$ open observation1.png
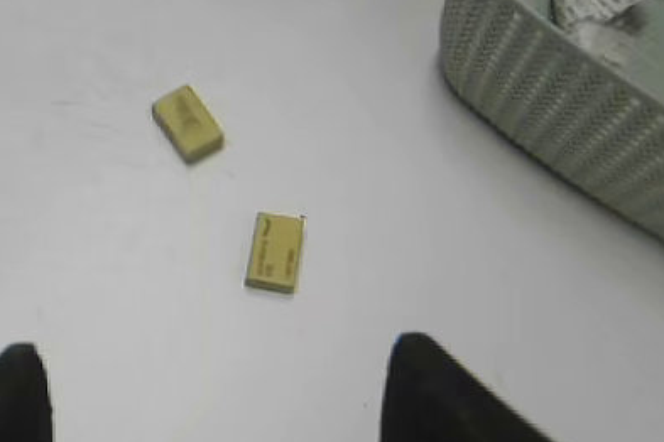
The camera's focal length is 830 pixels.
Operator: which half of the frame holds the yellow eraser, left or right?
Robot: left
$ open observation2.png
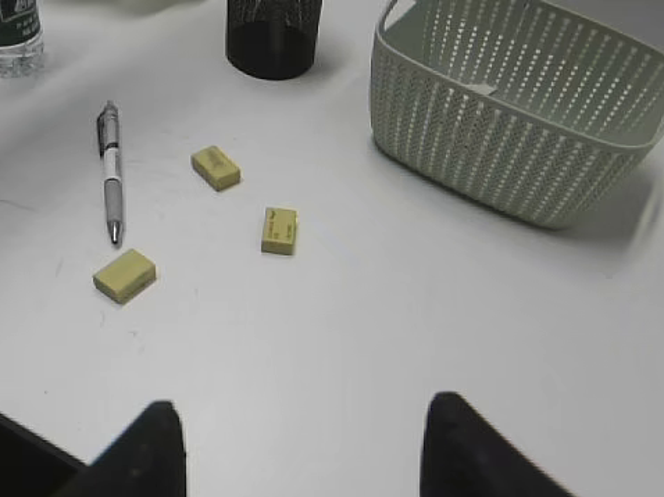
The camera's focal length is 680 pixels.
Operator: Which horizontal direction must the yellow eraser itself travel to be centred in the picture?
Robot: right
